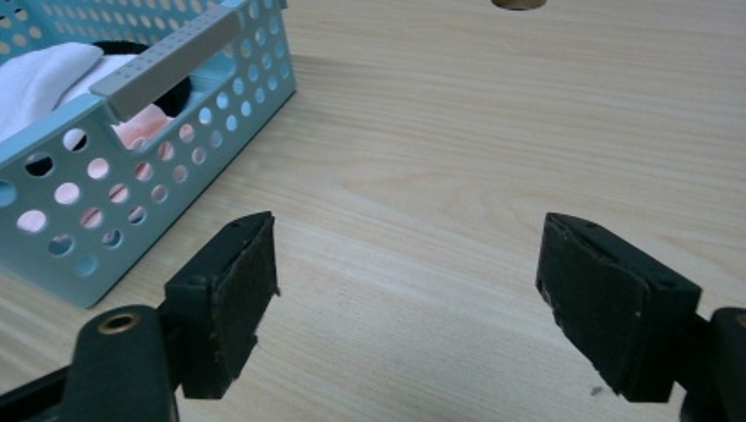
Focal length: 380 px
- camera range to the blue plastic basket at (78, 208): 15 centimeters.
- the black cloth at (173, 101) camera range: 26 centimeters.
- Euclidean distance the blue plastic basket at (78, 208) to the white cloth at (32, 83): 13 centimeters.
